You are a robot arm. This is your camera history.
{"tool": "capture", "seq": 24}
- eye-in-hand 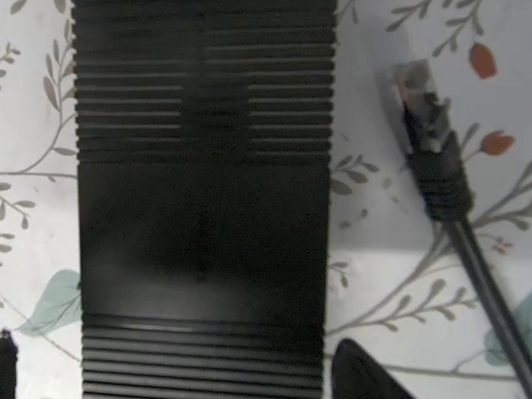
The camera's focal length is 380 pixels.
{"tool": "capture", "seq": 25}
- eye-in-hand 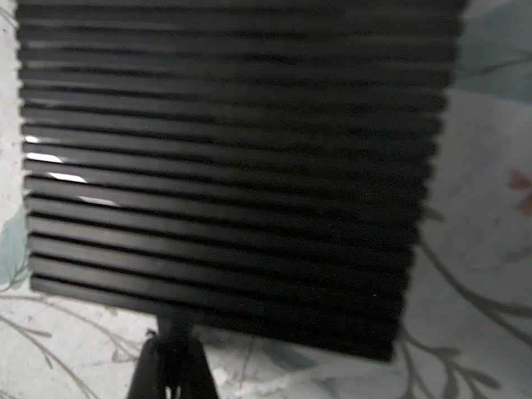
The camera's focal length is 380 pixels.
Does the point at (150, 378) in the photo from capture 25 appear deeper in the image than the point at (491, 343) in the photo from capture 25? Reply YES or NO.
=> NO.
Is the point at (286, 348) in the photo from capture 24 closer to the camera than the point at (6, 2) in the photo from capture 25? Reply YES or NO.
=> NO.
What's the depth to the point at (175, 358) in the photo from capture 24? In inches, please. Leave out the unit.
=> 4.2
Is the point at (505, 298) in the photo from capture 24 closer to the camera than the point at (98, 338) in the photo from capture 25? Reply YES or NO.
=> NO.
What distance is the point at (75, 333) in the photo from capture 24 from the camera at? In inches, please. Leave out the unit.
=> 5.0
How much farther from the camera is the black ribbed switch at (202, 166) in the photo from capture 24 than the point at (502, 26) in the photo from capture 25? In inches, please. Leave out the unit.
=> 0.8
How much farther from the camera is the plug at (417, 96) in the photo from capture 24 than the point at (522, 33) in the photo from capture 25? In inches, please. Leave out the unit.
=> 1.3
